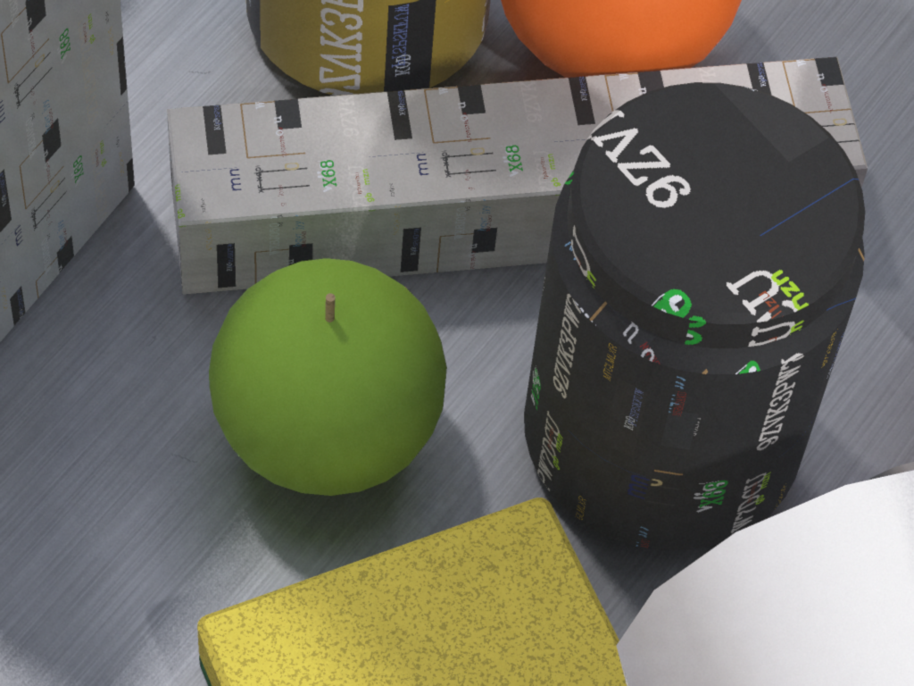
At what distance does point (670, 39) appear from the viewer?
30.95 inches

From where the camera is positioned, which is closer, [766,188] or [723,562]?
[723,562]

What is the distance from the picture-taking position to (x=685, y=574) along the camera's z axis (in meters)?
0.386

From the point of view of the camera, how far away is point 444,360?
28.69 inches

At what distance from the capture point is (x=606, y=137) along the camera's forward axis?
2.201ft

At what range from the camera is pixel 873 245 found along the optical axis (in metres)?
0.804

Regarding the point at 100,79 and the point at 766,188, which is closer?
the point at 766,188

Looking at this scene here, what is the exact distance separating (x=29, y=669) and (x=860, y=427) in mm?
245

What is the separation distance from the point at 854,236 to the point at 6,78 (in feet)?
0.720

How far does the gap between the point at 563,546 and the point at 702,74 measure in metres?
0.158

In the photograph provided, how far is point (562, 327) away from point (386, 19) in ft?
0.466

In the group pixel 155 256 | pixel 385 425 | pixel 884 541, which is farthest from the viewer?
pixel 155 256

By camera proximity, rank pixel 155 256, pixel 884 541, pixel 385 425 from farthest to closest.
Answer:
pixel 155 256, pixel 385 425, pixel 884 541

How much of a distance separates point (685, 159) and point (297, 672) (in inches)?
6.49

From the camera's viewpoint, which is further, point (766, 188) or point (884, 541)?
point (766, 188)

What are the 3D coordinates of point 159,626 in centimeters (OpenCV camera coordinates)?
(-8.0, 7.7, 72.4)

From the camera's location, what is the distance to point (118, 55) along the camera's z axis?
74.3 centimetres

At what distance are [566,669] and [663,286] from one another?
111 millimetres

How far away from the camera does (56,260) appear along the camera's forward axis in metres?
0.775

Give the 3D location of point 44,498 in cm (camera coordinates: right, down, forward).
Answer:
(-11.4, 4.3, 74.2)

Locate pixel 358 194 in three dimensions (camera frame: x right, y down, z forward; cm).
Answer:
(-2.8, -4.2, 75.8)

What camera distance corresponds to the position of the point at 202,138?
76.5 cm

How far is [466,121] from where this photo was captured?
774mm
